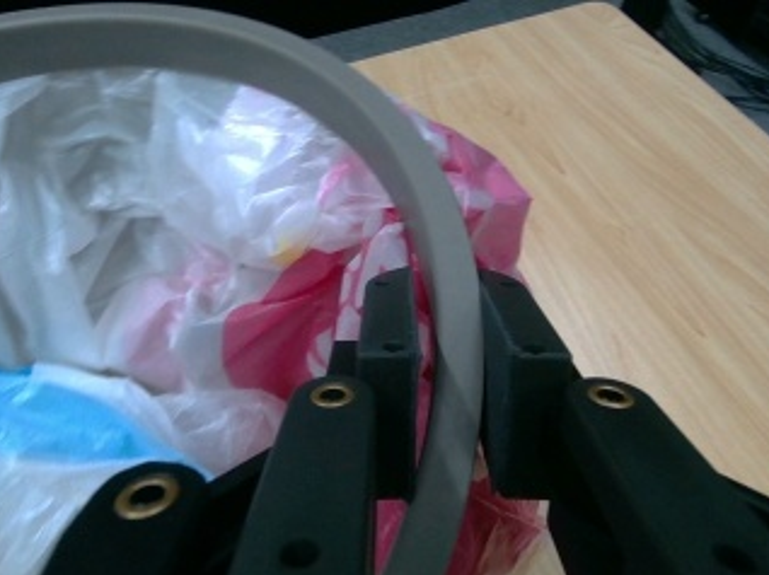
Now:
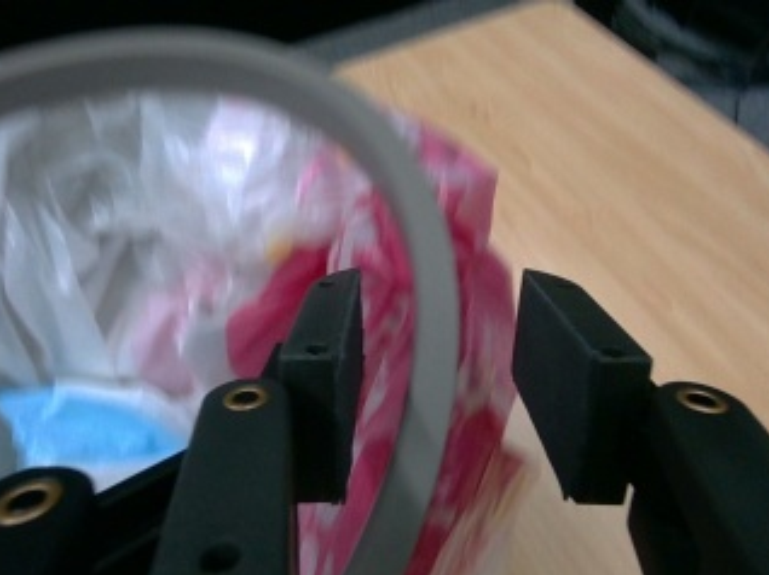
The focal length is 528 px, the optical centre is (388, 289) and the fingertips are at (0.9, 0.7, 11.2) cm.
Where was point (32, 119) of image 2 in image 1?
[36, 79]
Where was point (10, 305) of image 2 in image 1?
out of view
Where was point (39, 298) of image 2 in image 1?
[28, 274]
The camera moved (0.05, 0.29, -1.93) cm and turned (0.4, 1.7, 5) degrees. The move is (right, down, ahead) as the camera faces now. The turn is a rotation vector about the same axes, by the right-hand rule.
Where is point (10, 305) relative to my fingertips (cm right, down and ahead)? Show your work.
Match in image 1: out of view, so can't triangulate
Estimated depth ≈ 19.6 cm
Right of the camera ≈ -14.2 cm
Down from the camera ≈ 0.6 cm
Offset = (right, down, depth) - fingertips = (-14.2, 0.6, 19.6) - (0.9, 0.7, 11.2) = (-15.1, -0.1, 8.4) cm
Is that point where the fingertips would close? no
